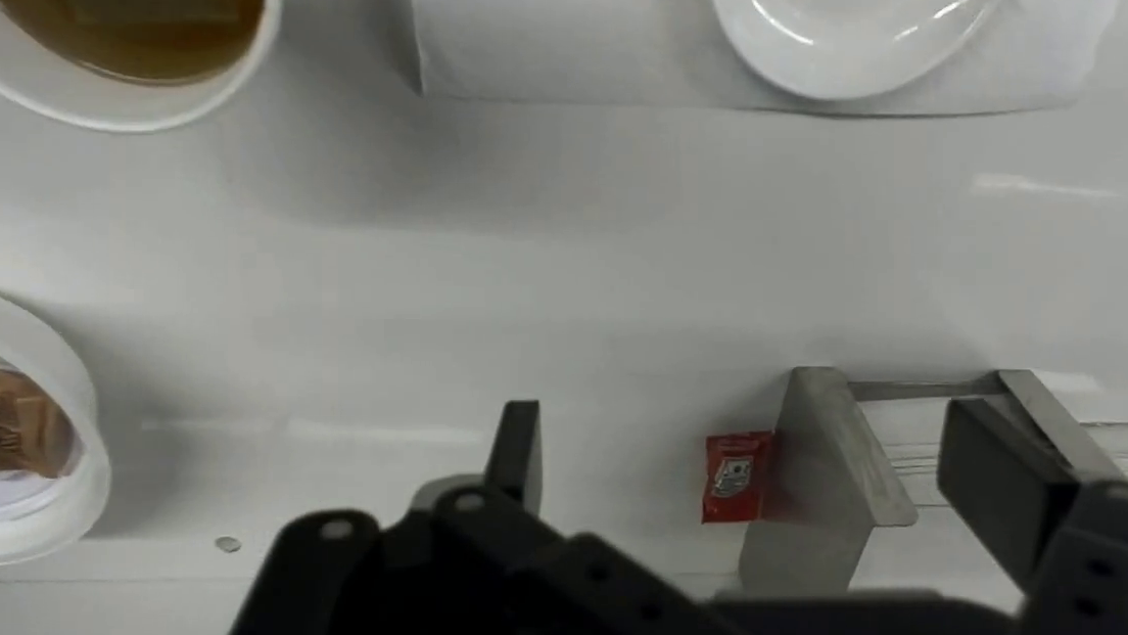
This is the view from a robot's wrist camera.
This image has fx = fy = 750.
Input: What's the spatial distance between the paper cup at pixel column 106, row 104 and the red packet at pixel column 738, row 452?
a) 33.8 cm b) 60.5 cm
Output: a) 33.8 cm
Input: How wide is the red packet, so I know how far to open the claw?
a) 3.3 cm b) 6.4 cm c) 1.7 cm d) 12.6 cm
Output: a) 3.3 cm
Input: So how far away from us is the red packet in this picture?
a) 26.8 cm b) 16.7 cm c) 42.9 cm d) 10.4 cm
Output: c) 42.9 cm
Input: Estimate depth: the paper cup at pixel column 106, row 104.
a) 9.4 cm b) 19.5 cm
Output: b) 19.5 cm
